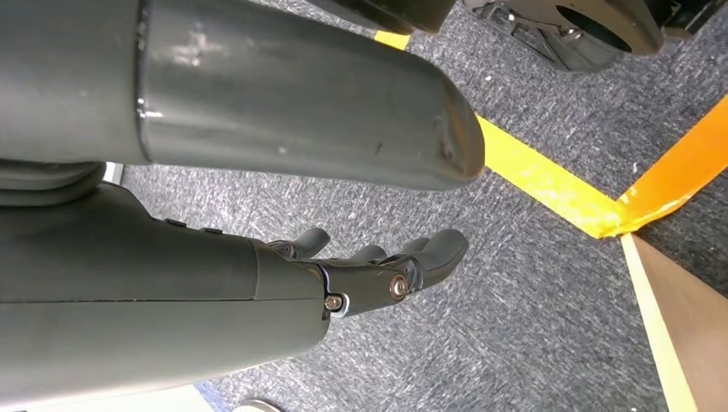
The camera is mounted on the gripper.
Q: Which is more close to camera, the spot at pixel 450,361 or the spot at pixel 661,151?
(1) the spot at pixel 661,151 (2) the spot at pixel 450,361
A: (1) the spot at pixel 661,151
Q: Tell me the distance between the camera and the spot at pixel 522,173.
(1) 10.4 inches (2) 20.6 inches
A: (2) 20.6 inches
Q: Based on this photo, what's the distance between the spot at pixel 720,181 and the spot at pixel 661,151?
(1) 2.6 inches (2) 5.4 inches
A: (1) 2.6 inches
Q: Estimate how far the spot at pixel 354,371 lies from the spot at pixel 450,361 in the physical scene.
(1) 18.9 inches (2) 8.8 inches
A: (2) 8.8 inches
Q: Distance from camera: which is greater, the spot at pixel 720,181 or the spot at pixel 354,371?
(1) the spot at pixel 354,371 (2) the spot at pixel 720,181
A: (1) the spot at pixel 354,371
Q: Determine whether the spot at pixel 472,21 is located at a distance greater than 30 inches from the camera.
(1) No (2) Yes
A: (1) No
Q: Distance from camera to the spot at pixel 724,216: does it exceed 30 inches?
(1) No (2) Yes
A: (1) No
